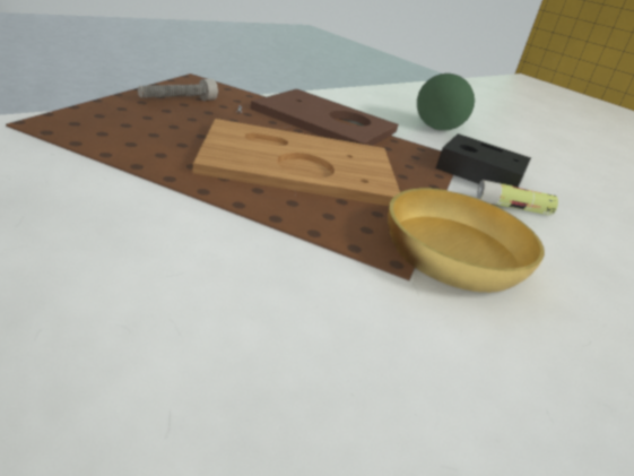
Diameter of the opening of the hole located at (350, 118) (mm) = 46mm
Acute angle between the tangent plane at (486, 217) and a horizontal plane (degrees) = 73°
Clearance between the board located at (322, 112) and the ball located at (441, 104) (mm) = 45mm
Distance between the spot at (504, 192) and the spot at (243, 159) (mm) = 224mm
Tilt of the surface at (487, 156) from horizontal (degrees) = 1°
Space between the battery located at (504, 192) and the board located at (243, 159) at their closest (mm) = 77mm
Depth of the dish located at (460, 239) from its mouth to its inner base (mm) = 20mm
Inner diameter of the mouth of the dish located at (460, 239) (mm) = 100mm
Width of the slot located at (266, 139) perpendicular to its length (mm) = 21mm
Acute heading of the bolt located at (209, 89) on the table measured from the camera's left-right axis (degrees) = 38°
